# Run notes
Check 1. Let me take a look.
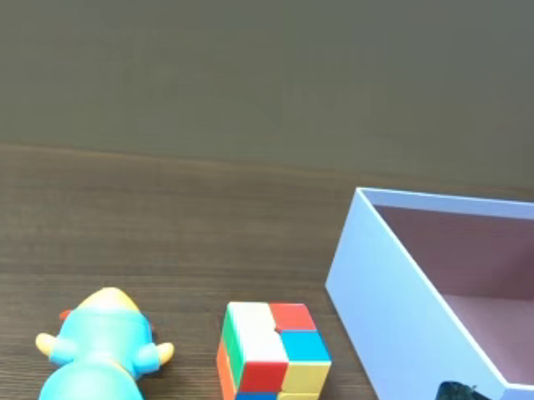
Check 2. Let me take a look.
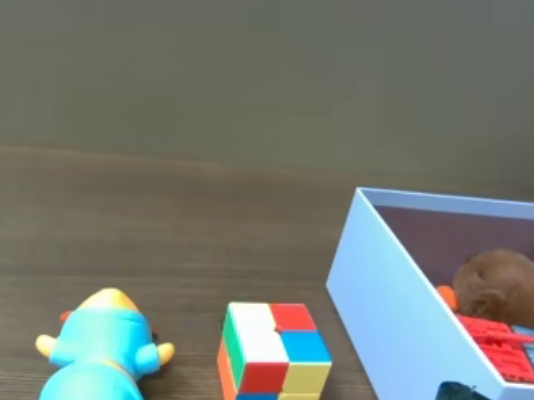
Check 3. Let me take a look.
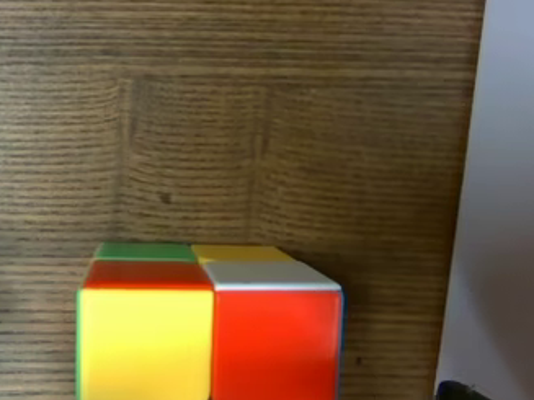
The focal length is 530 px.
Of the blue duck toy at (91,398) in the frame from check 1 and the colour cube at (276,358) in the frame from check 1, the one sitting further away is the colour cube.
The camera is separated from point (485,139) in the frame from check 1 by 0.696 meters.
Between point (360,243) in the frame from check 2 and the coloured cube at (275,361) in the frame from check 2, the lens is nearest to the coloured cube at (275,361) in the frame from check 2.
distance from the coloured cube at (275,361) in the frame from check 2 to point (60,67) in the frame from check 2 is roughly 0.418 meters
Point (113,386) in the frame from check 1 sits 0.243 meters from the camera.
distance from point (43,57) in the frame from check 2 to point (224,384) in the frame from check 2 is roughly 0.406 meters
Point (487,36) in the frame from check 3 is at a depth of 0.152 meters.
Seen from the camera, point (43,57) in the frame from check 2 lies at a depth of 0.539 meters.
